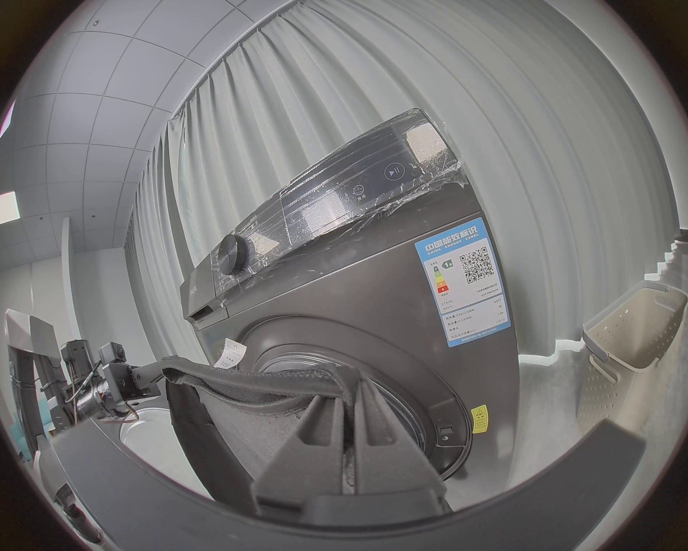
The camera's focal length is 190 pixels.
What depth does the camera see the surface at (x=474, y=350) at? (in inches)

6 in.

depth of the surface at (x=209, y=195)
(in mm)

It's roughly 972 mm from the lens.

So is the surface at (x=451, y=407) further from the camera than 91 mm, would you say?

yes

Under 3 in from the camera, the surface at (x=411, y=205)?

no

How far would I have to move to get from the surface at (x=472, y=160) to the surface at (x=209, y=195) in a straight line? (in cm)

~142 cm

